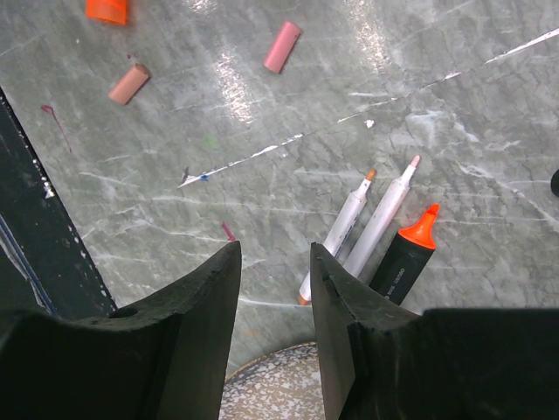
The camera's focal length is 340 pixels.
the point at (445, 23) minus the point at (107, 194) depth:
-7.3 centimeters.
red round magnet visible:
No.
